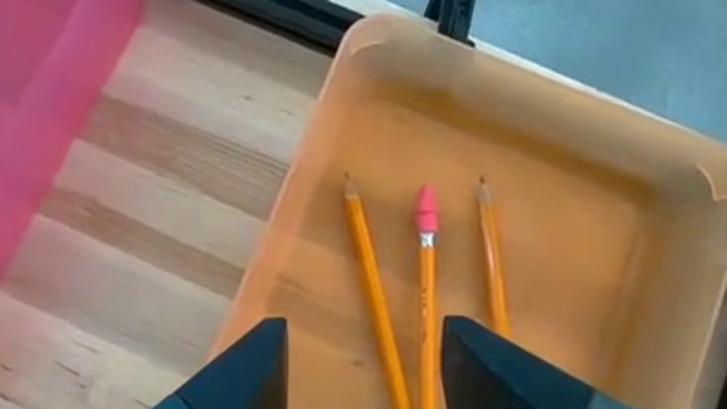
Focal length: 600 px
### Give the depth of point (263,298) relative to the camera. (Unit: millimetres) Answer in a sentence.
The range from the camera to point (263,298) is 299 millimetres.

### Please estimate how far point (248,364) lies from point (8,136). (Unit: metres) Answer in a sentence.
A straight line from point (248,364) to point (8,136) would be 0.217 metres long.

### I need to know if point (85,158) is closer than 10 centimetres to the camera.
No.

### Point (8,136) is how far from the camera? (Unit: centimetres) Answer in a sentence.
The range from the camera to point (8,136) is 24.3 centimetres.

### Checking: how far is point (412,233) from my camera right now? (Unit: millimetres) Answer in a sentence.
The depth of point (412,233) is 313 millimetres.

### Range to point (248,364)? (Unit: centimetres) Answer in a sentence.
Measured from the camera, point (248,364) is 8.1 centimetres away.

